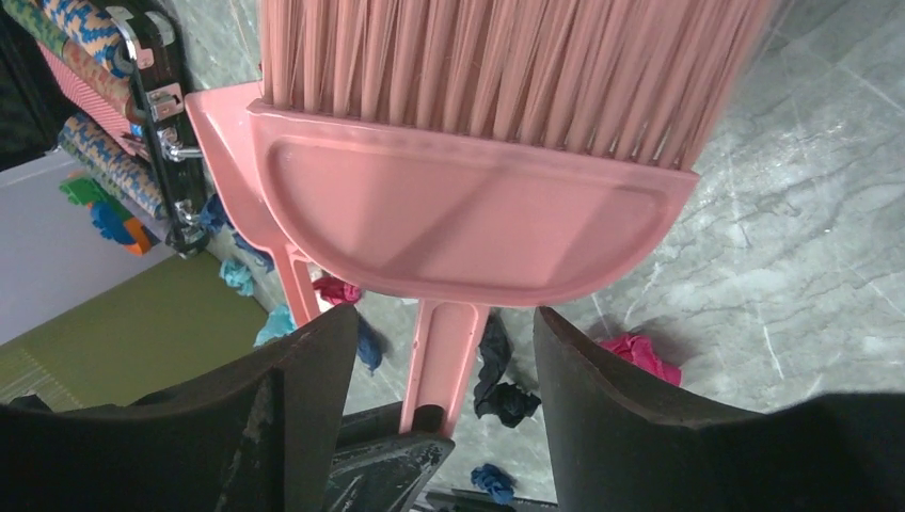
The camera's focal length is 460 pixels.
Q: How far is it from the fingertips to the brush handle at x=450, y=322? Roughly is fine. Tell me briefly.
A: Approximately 6mm.
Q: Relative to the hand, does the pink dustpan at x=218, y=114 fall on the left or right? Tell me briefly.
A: Left!
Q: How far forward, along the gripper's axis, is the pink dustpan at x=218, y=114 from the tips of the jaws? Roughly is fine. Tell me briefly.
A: Approx. 231mm.
